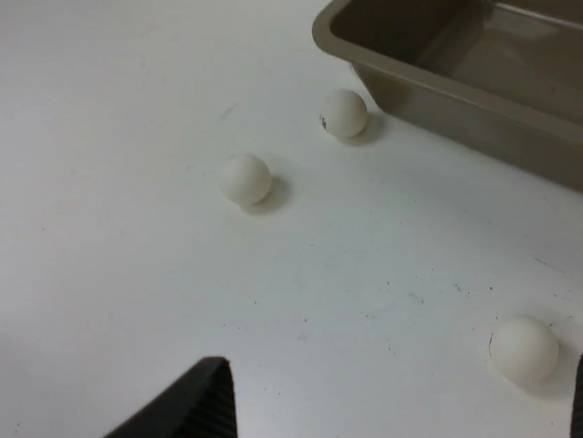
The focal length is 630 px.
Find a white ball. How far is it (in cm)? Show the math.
Location: (524, 348)
Edges: (499, 324), (549, 374)
Span in the image = sqrt((549 - 499)^2 + (374 - 324)^2) = 71 px
Real span ≈ 3.9 cm
Distance = focal length * real span / span in the image = 630 * 3.9 / 71 = 34.6 cm
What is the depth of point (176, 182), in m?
0.528
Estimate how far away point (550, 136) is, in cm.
38.4
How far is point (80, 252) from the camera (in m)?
0.498
